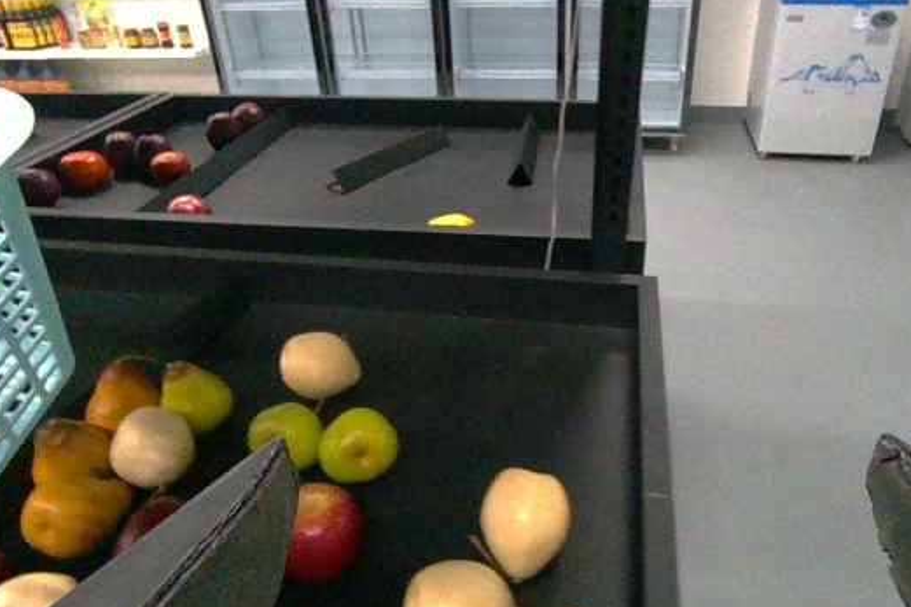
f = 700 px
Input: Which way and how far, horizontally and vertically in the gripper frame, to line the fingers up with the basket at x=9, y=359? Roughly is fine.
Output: 0.31 m to the left, 0.17 m down
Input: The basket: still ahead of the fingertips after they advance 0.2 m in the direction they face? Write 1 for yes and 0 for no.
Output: 1
